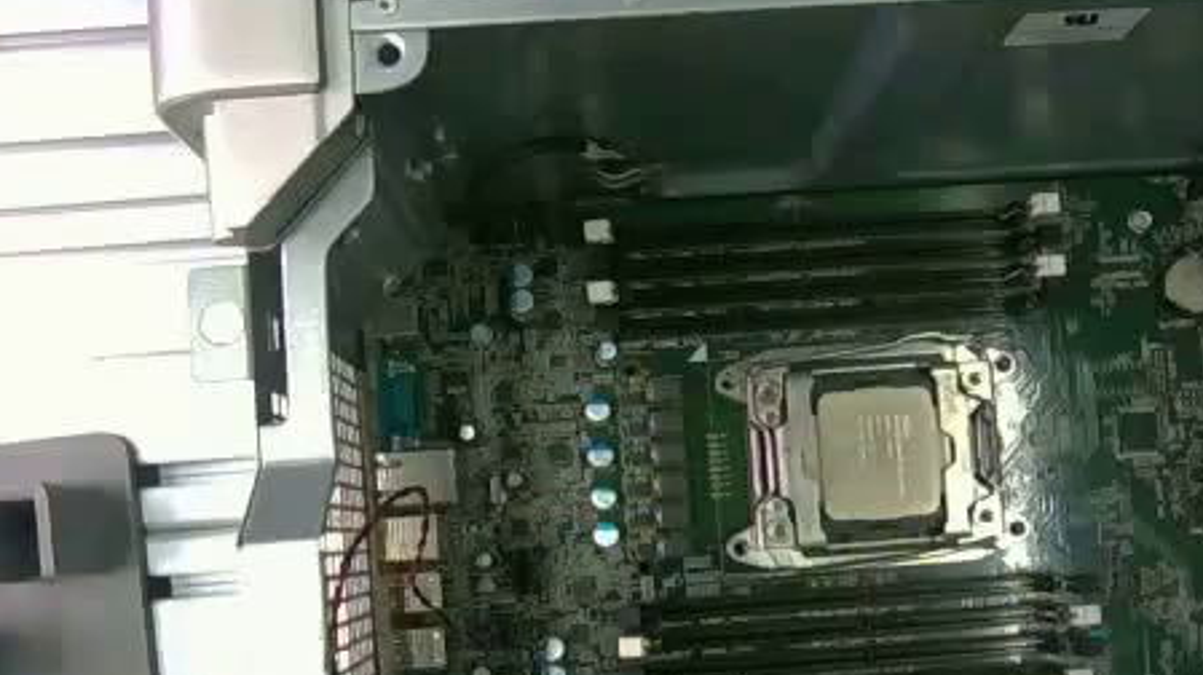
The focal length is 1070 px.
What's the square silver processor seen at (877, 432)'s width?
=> 41 mm
